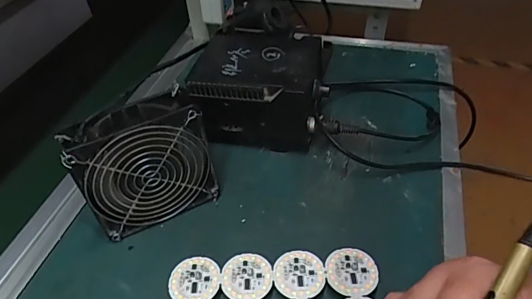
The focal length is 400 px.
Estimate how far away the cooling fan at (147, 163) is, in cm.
38.3
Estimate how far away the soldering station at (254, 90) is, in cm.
48.0
